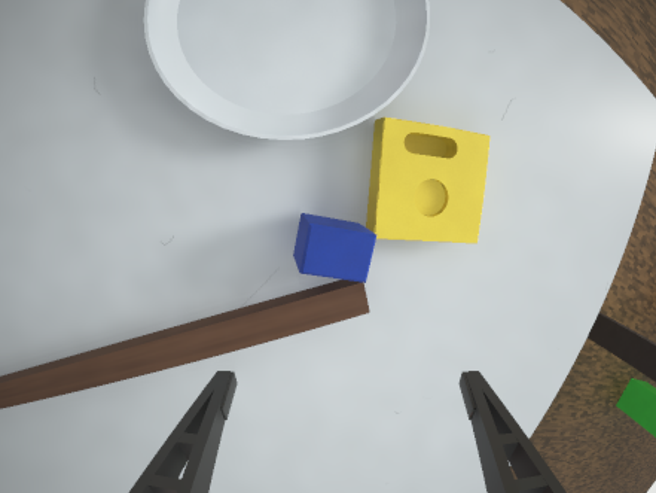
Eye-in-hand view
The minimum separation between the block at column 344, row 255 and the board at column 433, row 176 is 0.2 inches.
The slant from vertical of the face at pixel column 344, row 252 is 90°.
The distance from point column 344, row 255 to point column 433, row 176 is 2.6 inches.
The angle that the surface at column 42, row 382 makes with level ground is 1°.
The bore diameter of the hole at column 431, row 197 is 0.8 inches.
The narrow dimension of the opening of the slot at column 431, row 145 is 0.4 inches.
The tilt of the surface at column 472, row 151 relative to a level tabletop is 0°.
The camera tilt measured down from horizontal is 74°.
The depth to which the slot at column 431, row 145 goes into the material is 0.5 inches.
